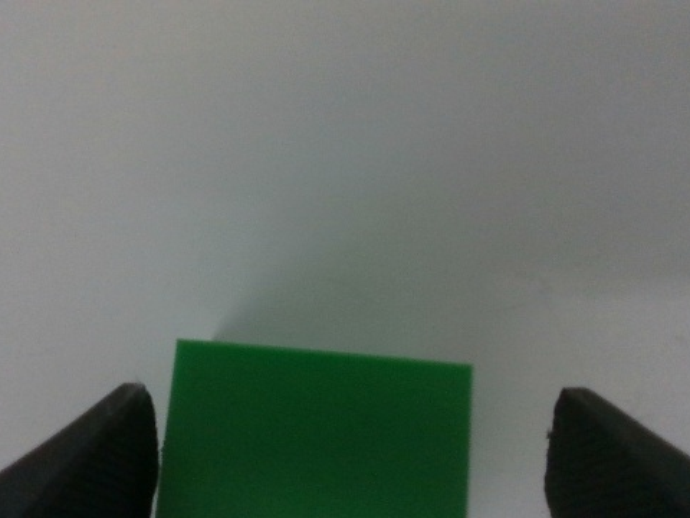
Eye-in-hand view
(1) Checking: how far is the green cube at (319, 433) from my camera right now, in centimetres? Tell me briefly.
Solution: From the lens, the green cube at (319, 433) is about 10.7 centimetres away.
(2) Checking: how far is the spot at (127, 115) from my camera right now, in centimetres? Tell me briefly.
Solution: From the lens, the spot at (127, 115) is about 15.6 centimetres away.
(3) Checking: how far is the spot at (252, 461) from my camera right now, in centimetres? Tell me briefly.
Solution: From the lens, the spot at (252, 461) is about 10.5 centimetres away.
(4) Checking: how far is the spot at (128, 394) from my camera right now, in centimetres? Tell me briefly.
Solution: From the lens, the spot at (128, 394) is about 10.8 centimetres away.
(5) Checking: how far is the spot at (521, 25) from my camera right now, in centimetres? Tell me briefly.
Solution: From the lens, the spot at (521, 25) is about 17.0 centimetres away.
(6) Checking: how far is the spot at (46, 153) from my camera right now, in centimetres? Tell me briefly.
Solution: From the lens, the spot at (46, 153) is about 15.3 centimetres away.
